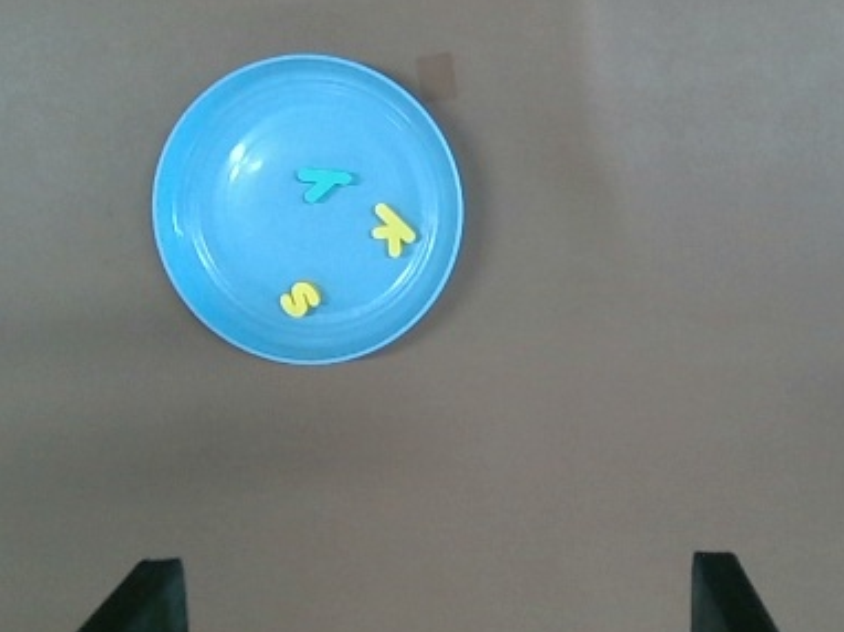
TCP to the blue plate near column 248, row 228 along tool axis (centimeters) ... 40.6
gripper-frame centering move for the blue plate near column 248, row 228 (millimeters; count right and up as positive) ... [-155, 40]
